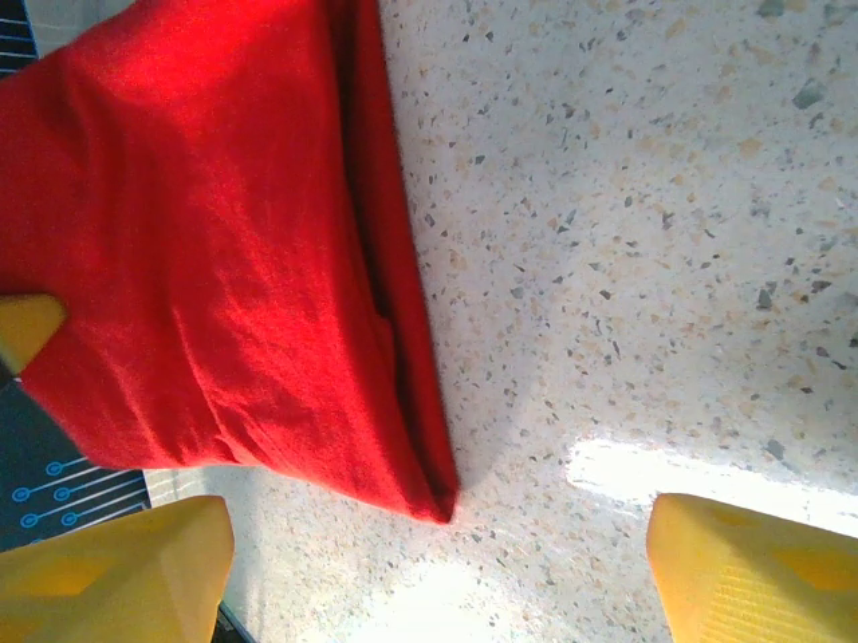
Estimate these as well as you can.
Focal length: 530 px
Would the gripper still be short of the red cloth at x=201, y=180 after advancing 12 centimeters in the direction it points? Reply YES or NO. YES.
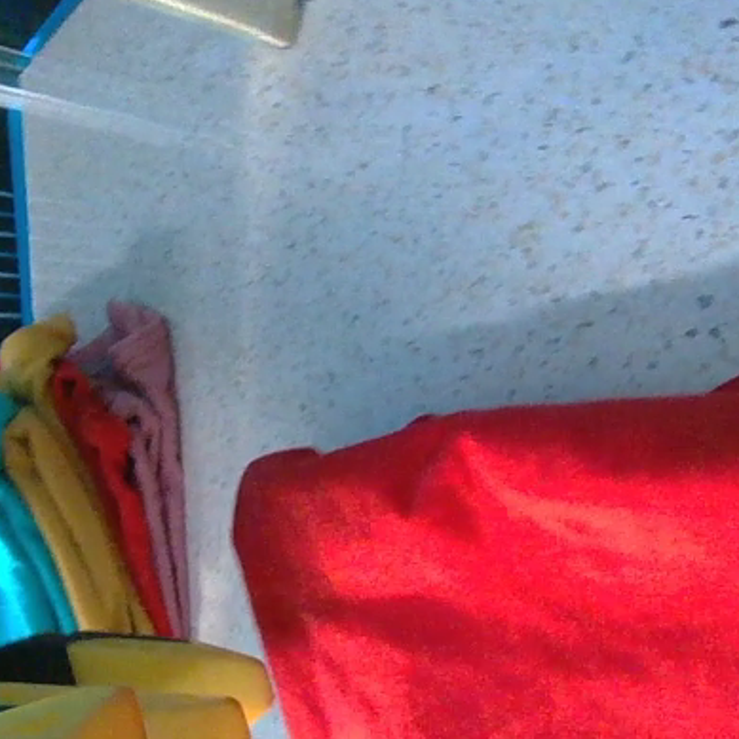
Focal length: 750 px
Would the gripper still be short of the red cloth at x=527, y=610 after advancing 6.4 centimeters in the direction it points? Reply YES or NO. YES.
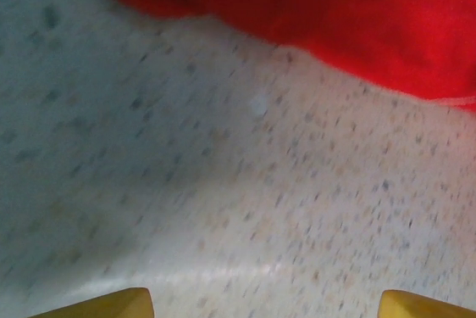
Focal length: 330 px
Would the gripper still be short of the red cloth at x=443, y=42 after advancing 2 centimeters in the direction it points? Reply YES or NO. YES.
